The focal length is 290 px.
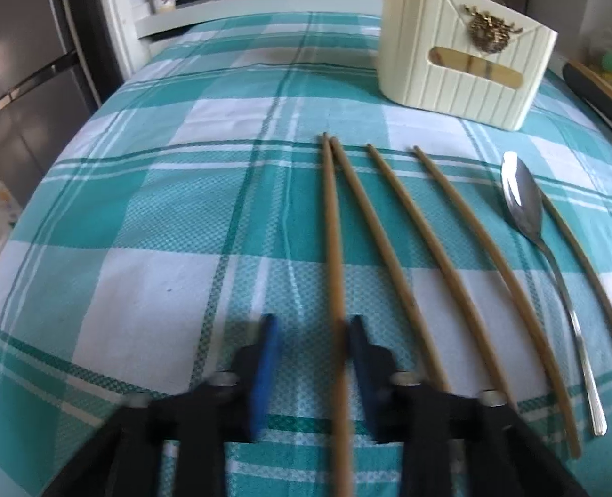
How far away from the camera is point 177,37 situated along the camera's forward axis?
0.503 meters

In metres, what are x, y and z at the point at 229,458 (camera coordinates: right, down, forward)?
(-0.031, 0.084, 0.091)

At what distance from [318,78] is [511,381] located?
0.983 feet

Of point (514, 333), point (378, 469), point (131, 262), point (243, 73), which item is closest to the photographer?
point (378, 469)

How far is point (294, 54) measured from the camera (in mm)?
308

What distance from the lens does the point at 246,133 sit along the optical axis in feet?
0.674

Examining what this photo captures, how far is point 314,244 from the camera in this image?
149mm

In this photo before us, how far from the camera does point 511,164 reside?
15.9 centimetres

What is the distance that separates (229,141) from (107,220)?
0.105m

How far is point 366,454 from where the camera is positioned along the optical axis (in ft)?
0.303

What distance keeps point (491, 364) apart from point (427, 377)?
0.033m

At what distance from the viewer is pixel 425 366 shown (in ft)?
0.369

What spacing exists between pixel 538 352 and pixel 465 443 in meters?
0.088

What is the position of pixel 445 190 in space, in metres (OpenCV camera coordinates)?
(0.090, -0.038, 0.170)

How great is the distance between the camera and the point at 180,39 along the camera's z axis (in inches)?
16.45

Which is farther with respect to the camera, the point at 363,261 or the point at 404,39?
the point at 404,39

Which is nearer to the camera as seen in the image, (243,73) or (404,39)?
(404,39)

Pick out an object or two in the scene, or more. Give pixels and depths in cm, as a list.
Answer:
- tablecloth [125, 221]: 16.0 cm
